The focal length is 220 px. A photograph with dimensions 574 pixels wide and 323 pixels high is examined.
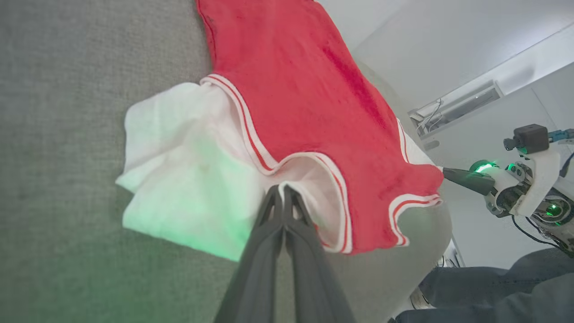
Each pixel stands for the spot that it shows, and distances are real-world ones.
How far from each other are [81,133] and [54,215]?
0.148 feet

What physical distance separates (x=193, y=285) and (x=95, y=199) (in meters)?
0.072

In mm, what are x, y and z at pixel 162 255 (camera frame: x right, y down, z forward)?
(-71, 48, 124)

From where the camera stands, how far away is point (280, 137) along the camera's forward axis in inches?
7.98

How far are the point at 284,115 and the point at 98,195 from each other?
0.525ft

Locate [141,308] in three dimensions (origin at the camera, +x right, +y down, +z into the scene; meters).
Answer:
(-0.076, 0.071, 0.111)

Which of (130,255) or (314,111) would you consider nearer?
(130,255)

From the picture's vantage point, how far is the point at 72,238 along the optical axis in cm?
10.2

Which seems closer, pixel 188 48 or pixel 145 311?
pixel 145 311

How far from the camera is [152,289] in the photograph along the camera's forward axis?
0.117 metres

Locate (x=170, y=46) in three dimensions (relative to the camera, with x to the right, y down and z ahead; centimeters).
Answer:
(-9.5, -10.2, 17.6)

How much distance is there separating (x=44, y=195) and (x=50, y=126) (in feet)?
0.123

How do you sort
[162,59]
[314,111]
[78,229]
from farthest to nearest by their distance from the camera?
[314,111] → [162,59] → [78,229]

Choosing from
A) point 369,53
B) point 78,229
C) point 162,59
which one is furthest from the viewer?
point 369,53

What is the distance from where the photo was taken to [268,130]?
19.9cm

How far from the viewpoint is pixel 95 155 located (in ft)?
0.386

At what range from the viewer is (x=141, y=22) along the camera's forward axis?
0.167 metres

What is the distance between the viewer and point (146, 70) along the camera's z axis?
0.155 m

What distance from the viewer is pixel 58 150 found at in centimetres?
10.8

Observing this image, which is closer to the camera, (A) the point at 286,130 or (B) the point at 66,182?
(B) the point at 66,182

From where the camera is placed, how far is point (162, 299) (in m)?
0.118

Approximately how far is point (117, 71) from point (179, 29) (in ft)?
0.260

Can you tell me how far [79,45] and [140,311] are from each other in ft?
0.533
